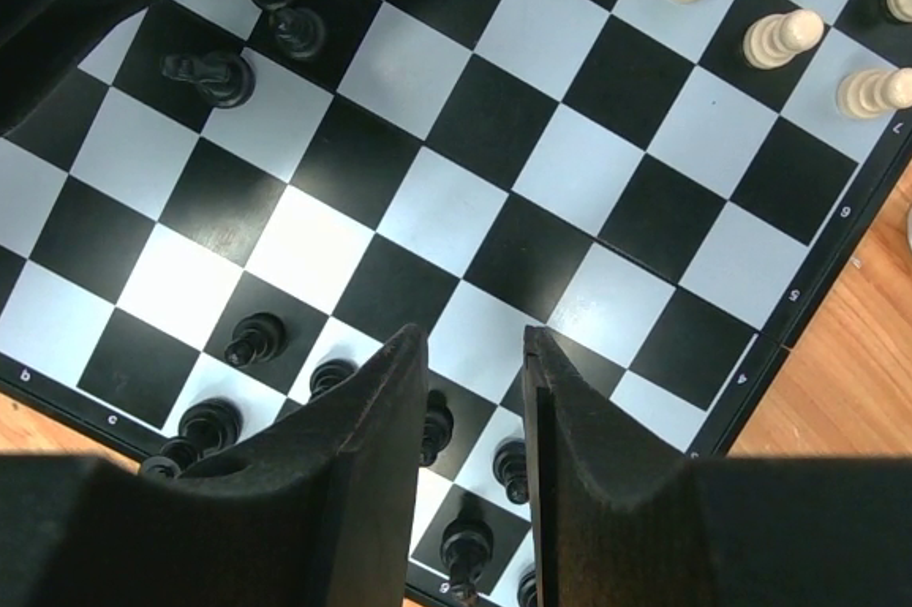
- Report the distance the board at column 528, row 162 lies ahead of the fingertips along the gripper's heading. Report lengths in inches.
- The board at column 528, row 162 is 3.2 in ahead.
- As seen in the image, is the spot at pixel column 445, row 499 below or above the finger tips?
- The spot at pixel column 445, row 499 appears below the finger tips in the image.
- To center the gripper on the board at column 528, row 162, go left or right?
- It's right for the board at column 528, row 162.
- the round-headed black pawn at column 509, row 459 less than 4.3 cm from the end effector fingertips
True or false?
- False
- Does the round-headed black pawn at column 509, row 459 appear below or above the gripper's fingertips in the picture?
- The round-headed black pawn at column 509, row 459 appears below the gripper's fingertips in the picture.
